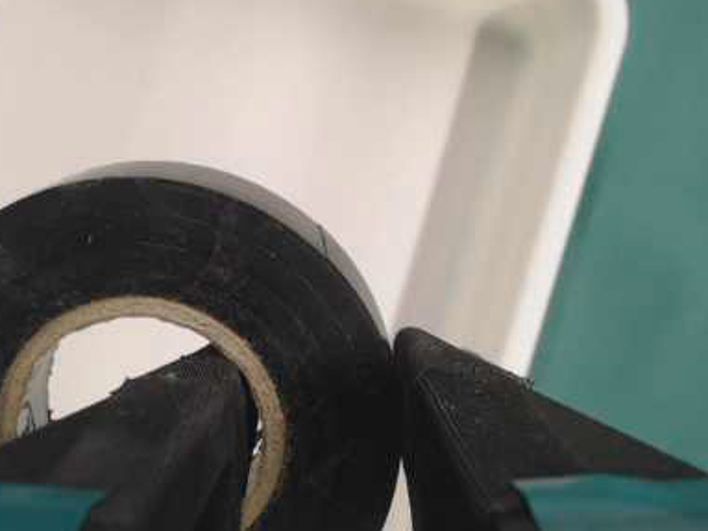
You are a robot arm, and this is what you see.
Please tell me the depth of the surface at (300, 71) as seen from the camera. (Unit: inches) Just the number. 16
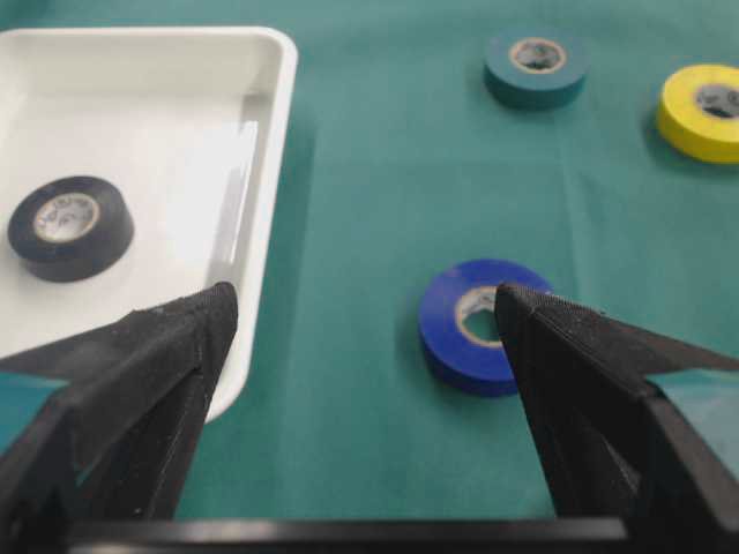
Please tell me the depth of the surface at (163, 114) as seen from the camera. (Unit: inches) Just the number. 20
